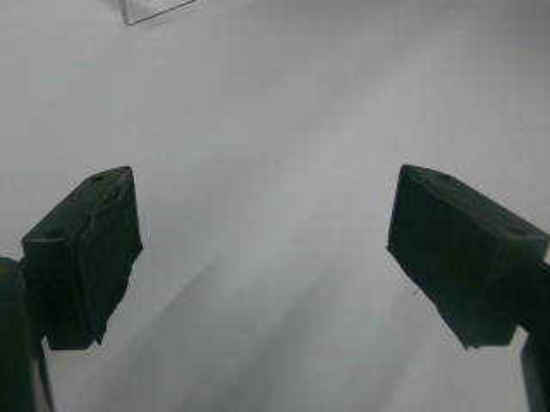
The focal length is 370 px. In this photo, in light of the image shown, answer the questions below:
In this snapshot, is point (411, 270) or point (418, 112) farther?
point (418, 112)

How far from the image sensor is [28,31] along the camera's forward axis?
0.188 meters

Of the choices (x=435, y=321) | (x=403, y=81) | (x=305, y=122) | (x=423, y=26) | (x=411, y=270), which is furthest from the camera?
(x=423, y=26)

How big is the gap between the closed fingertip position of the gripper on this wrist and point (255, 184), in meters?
0.048

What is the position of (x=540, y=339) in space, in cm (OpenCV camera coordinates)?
(4.5, 2.3, 6.8)

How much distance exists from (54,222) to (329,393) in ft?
0.299

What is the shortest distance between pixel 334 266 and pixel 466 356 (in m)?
0.051

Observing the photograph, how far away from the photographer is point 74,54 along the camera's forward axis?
7.25 inches

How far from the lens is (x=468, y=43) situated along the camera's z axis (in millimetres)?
261

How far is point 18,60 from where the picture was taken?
0.570 ft

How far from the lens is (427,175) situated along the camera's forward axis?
96mm

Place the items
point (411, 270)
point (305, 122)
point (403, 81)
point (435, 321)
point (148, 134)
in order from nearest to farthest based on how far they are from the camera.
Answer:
point (411, 270)
point (435, 321)
point (148, 134)
point (305, 122)
point (403, 81)

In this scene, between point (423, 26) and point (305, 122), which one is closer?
point (305, 122)

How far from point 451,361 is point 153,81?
173mm

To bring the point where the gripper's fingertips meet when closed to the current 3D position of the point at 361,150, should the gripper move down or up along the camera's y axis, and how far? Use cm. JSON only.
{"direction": "up", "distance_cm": 2.2}

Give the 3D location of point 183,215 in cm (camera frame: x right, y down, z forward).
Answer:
(-3.5, 0.4, 14.0)

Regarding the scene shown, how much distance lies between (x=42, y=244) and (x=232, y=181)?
0.095 metres

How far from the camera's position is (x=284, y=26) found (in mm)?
235

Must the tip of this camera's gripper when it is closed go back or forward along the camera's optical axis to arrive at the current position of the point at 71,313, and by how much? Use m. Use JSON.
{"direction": "back", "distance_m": 0.039}

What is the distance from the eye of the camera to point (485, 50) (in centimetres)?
26.0

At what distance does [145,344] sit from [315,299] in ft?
0.190

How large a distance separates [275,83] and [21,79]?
0.125 meters

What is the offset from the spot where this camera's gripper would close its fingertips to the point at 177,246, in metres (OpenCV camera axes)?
(-0.030, 0.019, 0.024)

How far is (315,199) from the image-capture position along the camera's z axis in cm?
15.7

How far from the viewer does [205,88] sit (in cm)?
18.6

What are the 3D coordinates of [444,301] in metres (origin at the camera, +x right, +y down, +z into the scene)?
(0.038, 0.022, 0.088)
